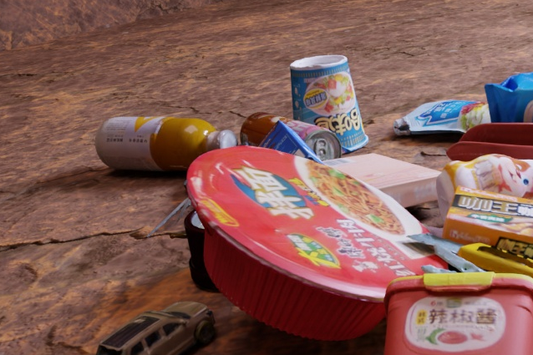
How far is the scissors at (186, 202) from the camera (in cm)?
82.7
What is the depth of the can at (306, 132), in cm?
90.3
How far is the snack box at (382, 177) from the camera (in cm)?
76.5
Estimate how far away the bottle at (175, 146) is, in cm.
94.8
